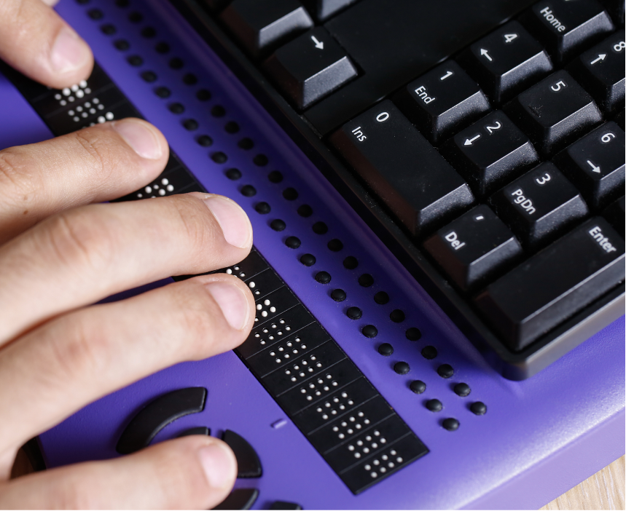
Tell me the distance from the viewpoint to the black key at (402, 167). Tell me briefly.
About 25.1cm from the camera.
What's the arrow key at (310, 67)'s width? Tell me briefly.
About 1.8cm.
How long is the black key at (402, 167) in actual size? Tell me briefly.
close to 3.5cm
